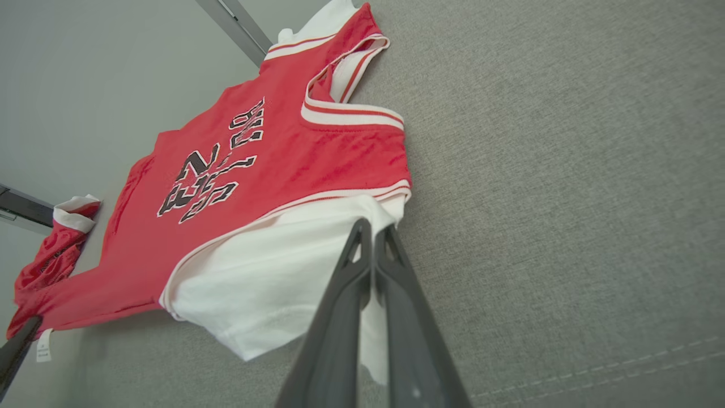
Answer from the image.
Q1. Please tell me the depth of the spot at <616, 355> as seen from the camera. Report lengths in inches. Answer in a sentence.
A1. The camera sees the spot at <616, 355> at a depth of 4.4 in.

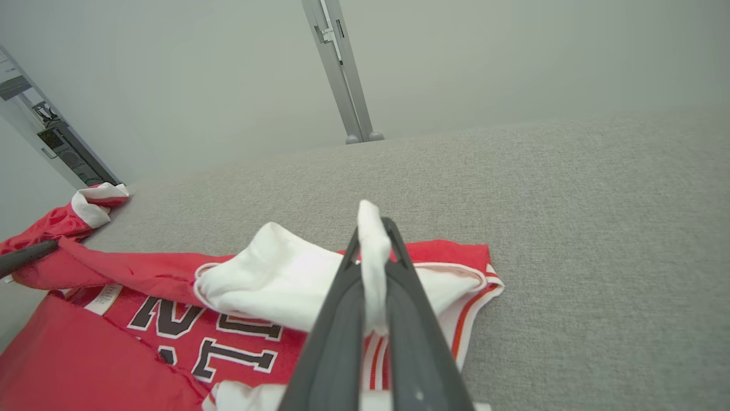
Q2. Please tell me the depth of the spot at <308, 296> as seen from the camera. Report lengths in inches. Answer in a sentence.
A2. The camera sees the spot at <308, 296> at a depth of 5.3 in.

